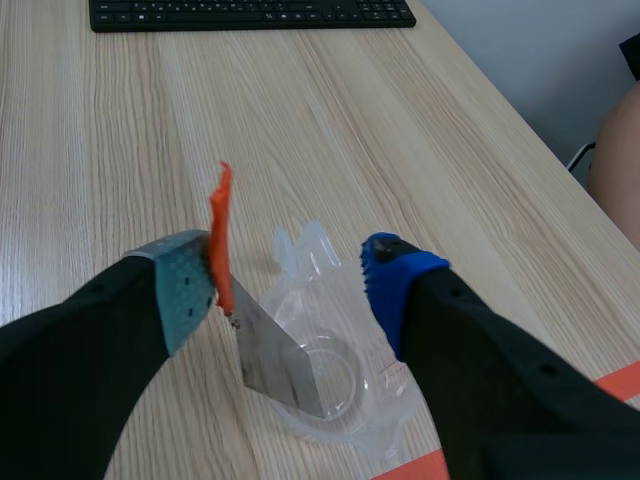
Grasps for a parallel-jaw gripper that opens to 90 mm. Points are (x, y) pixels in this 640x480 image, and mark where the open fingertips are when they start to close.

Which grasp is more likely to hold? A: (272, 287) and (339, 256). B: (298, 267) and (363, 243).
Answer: A

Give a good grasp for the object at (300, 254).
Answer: [[271, 261], [342, 276]]

